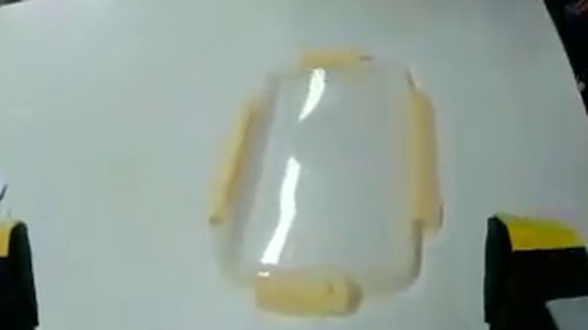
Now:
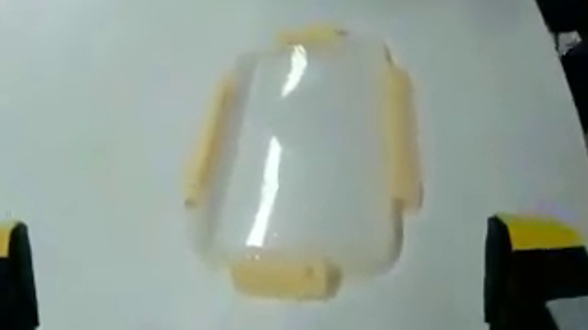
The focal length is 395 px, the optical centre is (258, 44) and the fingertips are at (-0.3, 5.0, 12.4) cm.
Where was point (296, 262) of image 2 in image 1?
[318, 280]
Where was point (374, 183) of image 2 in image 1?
[395, 205]
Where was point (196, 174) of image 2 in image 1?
[222, 192]
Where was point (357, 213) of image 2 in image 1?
[377, 233]
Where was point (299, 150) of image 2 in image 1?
[319, 170]
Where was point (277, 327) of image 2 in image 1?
out of view
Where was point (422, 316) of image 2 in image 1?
out of view
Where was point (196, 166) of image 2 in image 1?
[222, 184]
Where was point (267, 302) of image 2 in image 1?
[289, 318]
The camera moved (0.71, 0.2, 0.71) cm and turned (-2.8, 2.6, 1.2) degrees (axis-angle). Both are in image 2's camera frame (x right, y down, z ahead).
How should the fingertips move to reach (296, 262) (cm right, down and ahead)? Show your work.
Same point in image 1: (318, 280)
Lens distortion: too large to triangulate
Depth by eye ≈ 21.9 cm
Right of the camera ≈ 2.4 cm
Down from the camera ≈ 13.7 cm
Offset = (right, down, depth) − fingertips = (2.4, 13.7, 21.9) − (-0.3, 5.0, 12.4) = (2.7, 8.7, 9.5) cm
Between the fingers? no
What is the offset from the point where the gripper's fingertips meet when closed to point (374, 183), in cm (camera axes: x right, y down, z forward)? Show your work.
Same point in image 1: (395, 205)
Lens distortion: too large to triangulate
Depth by eye ≈ 24.7 cm
Right of the camera ≈ 7.8 cm
Down from the camera ≈ 9.4 cm
Offset = (right, down, depth) − fingertips = (7.8, 9.4, 24.7) − (-0.3, 5.0, 12.4) = (8.1, 4.4, 12.3) cm
Between the fingers? no
